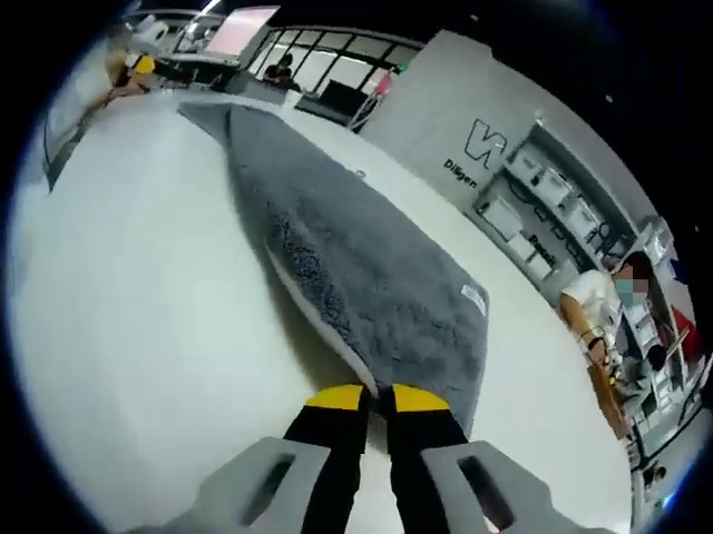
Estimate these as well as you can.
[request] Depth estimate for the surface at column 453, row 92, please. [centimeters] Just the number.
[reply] 200.9
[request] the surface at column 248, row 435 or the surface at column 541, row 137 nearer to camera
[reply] surface at column 248, row 435
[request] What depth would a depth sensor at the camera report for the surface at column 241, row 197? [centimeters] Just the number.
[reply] 20.1
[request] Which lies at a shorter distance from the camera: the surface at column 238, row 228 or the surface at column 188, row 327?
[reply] surface at column 188, row 327
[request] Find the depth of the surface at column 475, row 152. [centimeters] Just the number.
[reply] 220.0
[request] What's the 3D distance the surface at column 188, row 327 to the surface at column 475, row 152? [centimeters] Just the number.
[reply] 285.2
